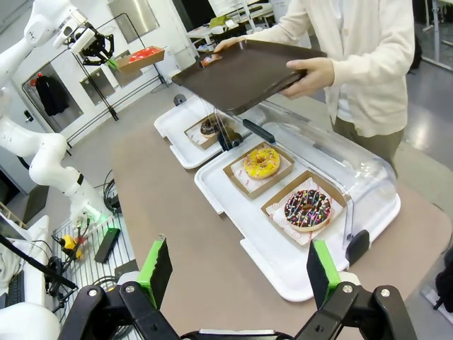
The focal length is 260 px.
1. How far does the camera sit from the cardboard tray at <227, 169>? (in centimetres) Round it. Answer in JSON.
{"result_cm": 67}
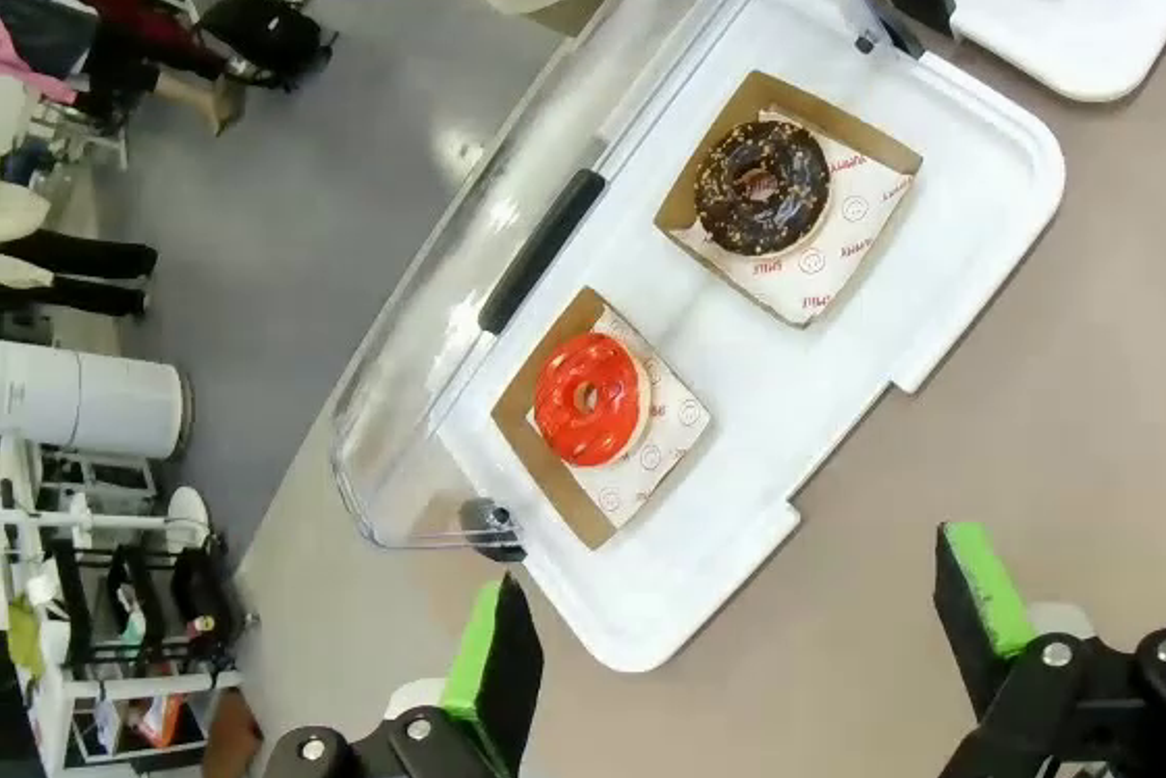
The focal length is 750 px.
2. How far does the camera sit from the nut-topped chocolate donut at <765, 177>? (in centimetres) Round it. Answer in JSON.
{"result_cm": 48}
